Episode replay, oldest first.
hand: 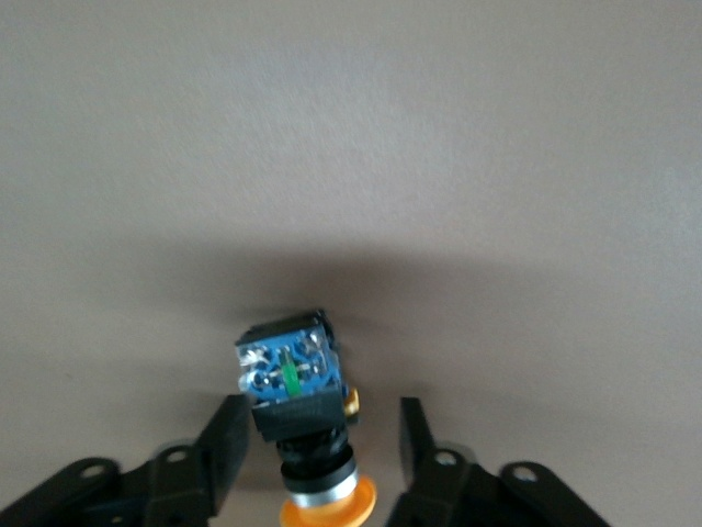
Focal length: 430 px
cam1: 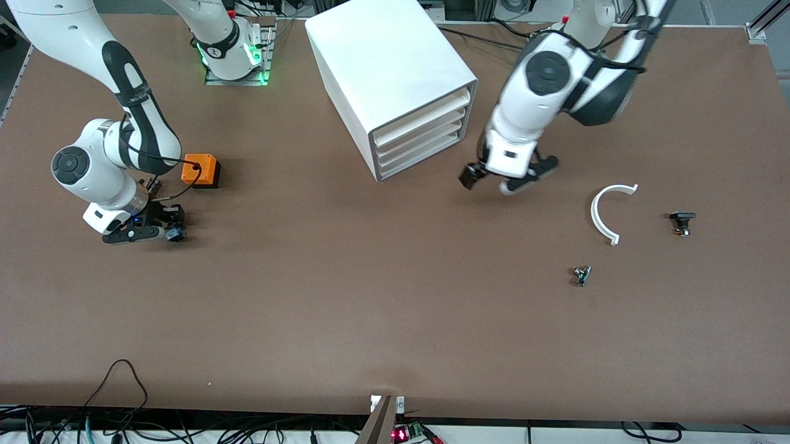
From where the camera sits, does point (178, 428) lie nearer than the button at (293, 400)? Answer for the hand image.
no
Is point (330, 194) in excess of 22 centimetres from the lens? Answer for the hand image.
no
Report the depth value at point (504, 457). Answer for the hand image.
18.5 centimetres
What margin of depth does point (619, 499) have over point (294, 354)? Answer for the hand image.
4.0 centimetres
